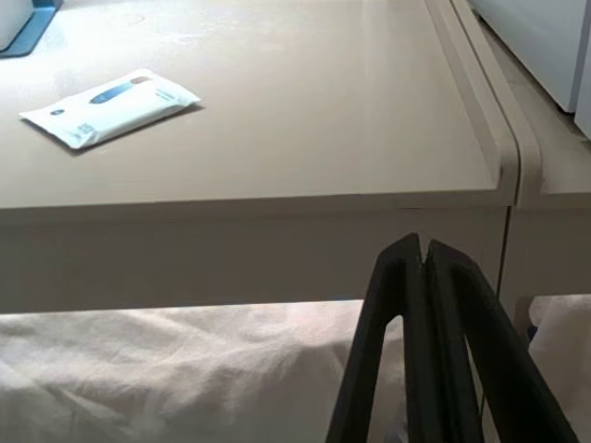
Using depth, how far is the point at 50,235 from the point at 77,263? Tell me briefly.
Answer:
About 2.9 cm, straight-line.
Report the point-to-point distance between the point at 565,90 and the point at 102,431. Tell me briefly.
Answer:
Somewhere around 60.3 cm.
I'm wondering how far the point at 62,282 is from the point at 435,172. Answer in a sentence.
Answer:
I'd say 29.5 cm.
